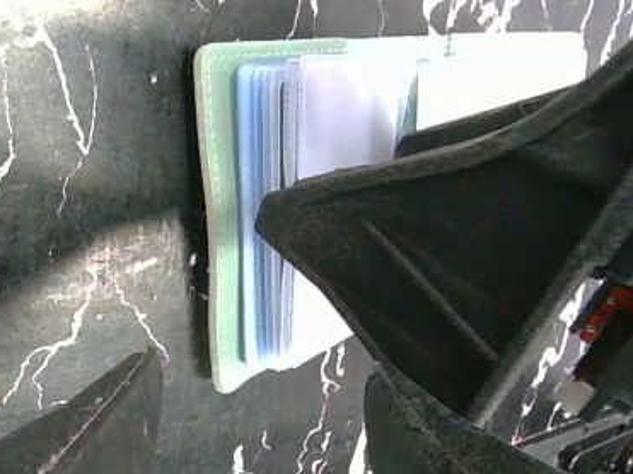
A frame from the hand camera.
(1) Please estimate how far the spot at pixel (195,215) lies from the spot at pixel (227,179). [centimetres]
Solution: 1.6 centimetres
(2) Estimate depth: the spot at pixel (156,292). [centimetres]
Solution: 19.1 centimetres
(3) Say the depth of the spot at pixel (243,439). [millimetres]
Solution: 228 millimetres
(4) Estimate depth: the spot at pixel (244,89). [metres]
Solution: 0.182 metres
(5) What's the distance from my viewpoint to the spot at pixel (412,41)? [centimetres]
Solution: 23.3 centimetres
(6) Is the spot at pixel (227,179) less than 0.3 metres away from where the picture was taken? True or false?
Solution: True
